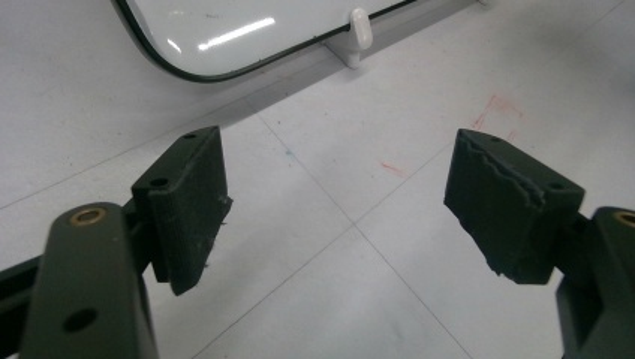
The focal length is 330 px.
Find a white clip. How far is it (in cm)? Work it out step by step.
Position in the image: (346, 44)
Endpoints: (339, 57), (369, 22)
Apparent size = √((369 − 339)² + (57 − 22)²) = 46 px
True size ≈ 2.9 cm
Distance = focal length × true size ÷ apparent size = 330 × 2.9 ÷ 46 = 20.8 cm
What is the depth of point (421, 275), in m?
0.155
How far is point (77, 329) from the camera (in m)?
0.050
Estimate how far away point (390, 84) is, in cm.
21.4
